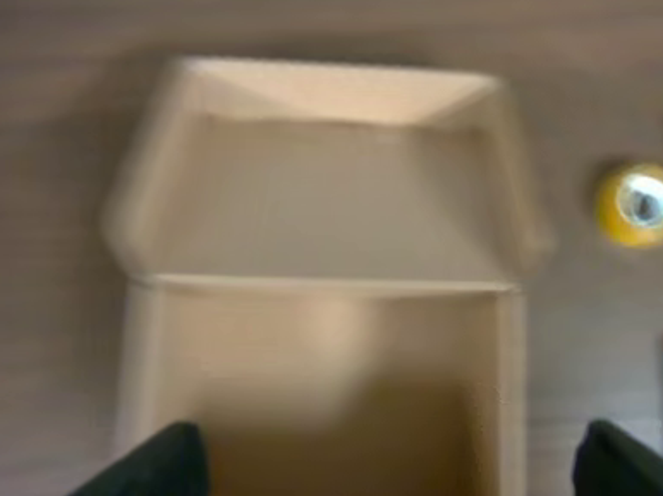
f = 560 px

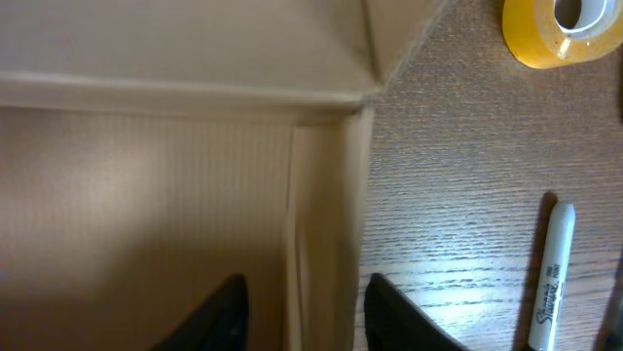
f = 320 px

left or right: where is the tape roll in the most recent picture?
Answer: Right
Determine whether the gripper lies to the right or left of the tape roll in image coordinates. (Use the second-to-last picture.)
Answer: Left
